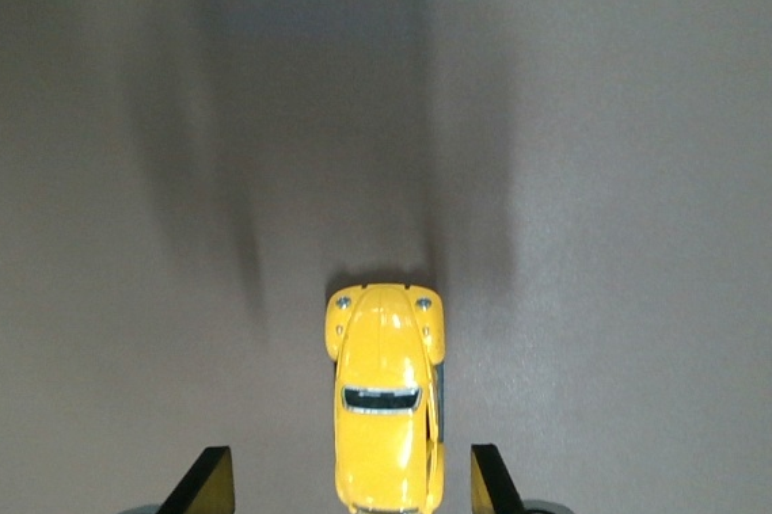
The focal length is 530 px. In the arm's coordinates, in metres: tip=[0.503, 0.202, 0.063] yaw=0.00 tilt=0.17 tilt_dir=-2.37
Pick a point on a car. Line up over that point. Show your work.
Car: at (387, 404)
Going straight down, the gripper lands at: (363, 424)
Error right in the image ≈ 0.009 m
Error up in the image ≈ 0.008 m
Image right, in the arm's axes = (cos(yaw), sin(yaw)) = (cos(0.00), sin(0.00)) = (1.000, 0.000)
Image up, in the arm's axes = (-sin(yaw), cos(yaw)) = (0.000, 1.000)
Move = error right * image right + error up * image up = 0.009 * (1.000, 0.000) + 0.008 * (0.000, 1.000) = (0.009, 0.008) m
Goal = tip + move = (0.503, 0.202) + (0.009, 0.008) = (0.512, 0.210) m
Distance to move = sqrt(0.009^2 + 0.008^2) = 0.012 m
Already lined up (within 0.02 m)? 0.012 < 0.02, so yes
